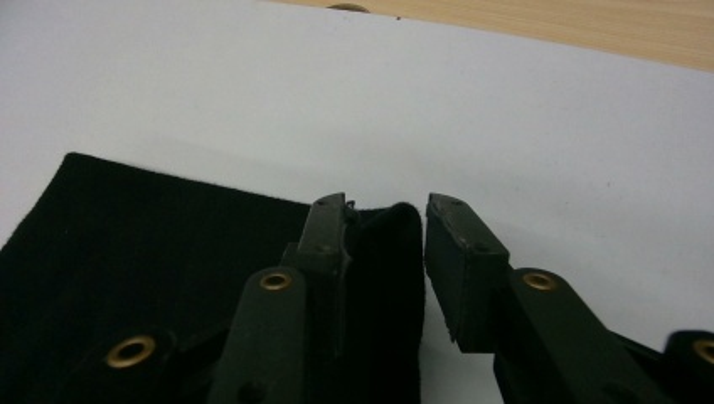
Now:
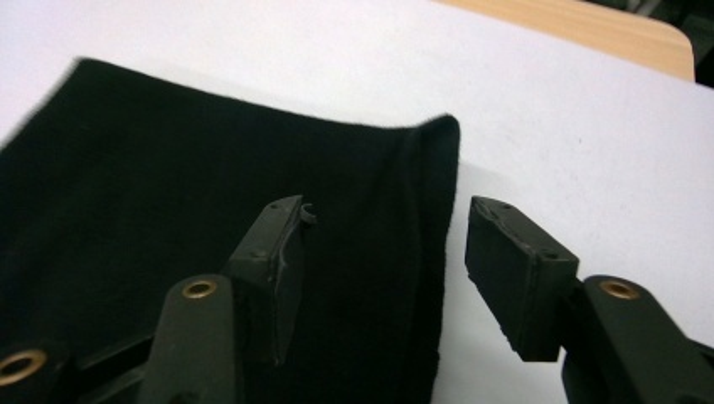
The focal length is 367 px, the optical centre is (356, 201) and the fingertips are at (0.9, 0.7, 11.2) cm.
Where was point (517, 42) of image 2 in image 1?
[529, 61]
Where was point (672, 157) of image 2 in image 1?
out of view
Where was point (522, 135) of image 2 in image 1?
[535, 184]
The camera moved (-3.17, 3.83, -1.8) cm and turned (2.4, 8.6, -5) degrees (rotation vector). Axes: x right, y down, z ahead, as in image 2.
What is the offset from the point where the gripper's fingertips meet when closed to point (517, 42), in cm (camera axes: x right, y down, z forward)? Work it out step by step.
In image 1: (529, 61)
Lens distortion: small
With the camera's turn undone = (529, 61) rotated by (-2.4, -8.6, 5) degrees = (474, 98)
Disparity in y = 98 - 42 = 56 px
Pixels from centre = 98 - 201 = -103 px
Depth = (focal length * move down - pixels from centre * move ahead) / disparity = (367 * 3.83 - (-103) * (-1.8)) / 56 = (1405.61 - 185.4) / 56 = 1220.21 / 56 = 21.8 cm
Right of the camera = (x - centre x) * depth / focal length = (517 - 356) * 21.8 / 367 = 9.6 cm
Down from the camera = (y - centre y) * depth / focal length = (42 - 201) * 21.8 / 367 = -9.4 cm
Offset = (right, down, depth) - fingertips = (9.6, -9.4, 21.8) - (0.9, 0.7, 11.2) = (8.7, -10.1, 10.6) cm
Between the fingers? no
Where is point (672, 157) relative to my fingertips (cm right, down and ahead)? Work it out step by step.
In image 1: out of view, so can't triangulate
Depth by eye ≈ 18.1 cm
Right of the camera ≈ 15.8 cm
Down from the camera ≈ -2.2 cm
Offset = (right, down, depth) - fingertips = (15.8, -2.2, 18.1) - (0.9, 0.7, 11.2) = (14.9, -2.9, 6.9) cm
Between the fingers? no
